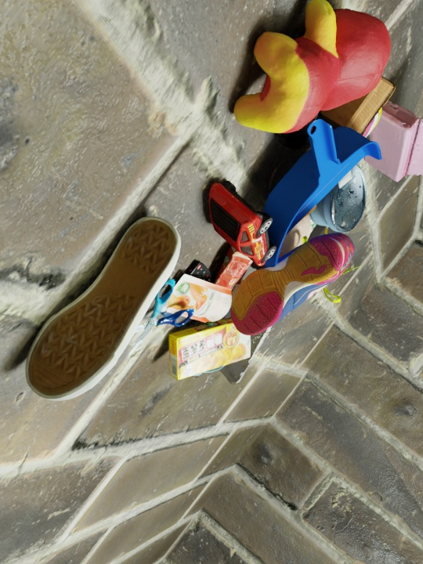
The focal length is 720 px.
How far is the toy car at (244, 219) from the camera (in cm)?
97.6
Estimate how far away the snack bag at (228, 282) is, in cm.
114.8
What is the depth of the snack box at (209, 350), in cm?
119.9
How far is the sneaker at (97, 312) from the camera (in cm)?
80.6
